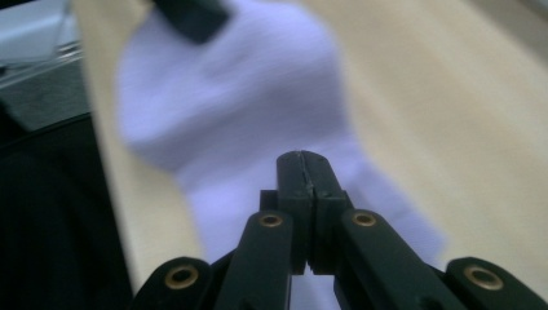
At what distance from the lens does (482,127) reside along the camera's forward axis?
5.60 inches

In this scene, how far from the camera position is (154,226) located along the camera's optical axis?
12.6 centimetres

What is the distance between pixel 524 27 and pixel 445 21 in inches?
1.77

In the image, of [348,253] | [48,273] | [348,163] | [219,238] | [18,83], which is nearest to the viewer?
[348,253]

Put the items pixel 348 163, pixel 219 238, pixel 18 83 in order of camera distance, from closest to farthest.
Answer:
pixel 219 238 → pixel 348 163 → pixel 18 83

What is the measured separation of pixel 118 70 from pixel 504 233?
0.705 feet

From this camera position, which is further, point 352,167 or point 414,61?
point 414,61

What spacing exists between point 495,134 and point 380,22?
94 mm

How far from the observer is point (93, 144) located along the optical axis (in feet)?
0.967

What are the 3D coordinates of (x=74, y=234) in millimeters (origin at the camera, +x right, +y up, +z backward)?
(-156, -62, -218)

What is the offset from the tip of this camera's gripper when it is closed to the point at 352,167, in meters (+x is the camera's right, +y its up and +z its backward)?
(0.029, 0.001, -0.023)

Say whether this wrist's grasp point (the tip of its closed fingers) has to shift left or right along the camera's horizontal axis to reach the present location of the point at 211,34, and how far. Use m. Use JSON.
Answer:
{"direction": "left", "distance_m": 0.028}

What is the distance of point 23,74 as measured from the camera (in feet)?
3.019

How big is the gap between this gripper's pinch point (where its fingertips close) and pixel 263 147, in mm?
17

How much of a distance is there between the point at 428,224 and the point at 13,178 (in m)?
0.313

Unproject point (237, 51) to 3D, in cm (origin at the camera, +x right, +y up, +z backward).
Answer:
(-1.3, 3.9, -10.4)

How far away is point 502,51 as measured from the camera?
16.3 cm

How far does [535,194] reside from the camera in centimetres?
12.6

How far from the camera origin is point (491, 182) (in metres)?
0.129

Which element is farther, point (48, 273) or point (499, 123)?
point (48, 273)

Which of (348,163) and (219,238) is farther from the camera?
(348,163)

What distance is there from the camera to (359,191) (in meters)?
0.130

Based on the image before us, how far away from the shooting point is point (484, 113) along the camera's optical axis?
0.146 metres

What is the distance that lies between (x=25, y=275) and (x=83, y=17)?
0.593 ft

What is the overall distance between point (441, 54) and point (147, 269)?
191mm

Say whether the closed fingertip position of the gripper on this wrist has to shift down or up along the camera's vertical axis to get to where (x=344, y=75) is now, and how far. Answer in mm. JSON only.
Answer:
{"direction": "up", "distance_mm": 52}

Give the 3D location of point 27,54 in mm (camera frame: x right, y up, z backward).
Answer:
(-802, 327, -912)
